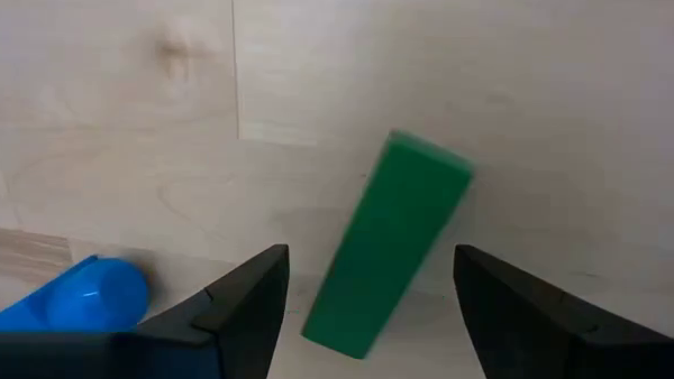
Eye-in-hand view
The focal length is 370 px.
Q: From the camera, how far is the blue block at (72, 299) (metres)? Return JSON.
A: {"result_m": 0.121}
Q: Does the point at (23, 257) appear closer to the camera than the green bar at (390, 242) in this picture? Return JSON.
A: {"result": false}
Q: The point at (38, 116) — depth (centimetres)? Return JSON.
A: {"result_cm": 12.6}
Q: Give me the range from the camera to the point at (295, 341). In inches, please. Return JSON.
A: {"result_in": 5.6}
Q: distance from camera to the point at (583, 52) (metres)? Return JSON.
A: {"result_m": 0.090}
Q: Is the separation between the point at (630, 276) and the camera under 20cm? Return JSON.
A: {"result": true}
